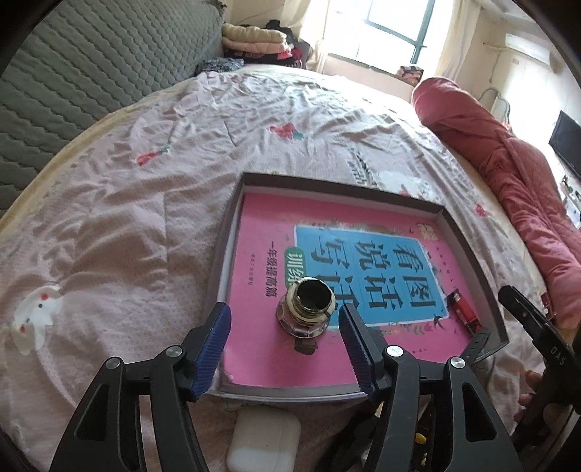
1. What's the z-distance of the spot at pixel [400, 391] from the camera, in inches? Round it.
~2 inches
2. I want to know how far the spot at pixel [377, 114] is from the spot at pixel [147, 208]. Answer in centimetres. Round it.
~72 centimetres
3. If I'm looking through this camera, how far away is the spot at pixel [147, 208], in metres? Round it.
~0.21 metres
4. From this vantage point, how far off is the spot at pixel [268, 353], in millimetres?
~150 millimetres
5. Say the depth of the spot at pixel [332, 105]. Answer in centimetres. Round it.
~57 centimetres
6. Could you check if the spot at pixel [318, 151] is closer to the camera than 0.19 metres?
no
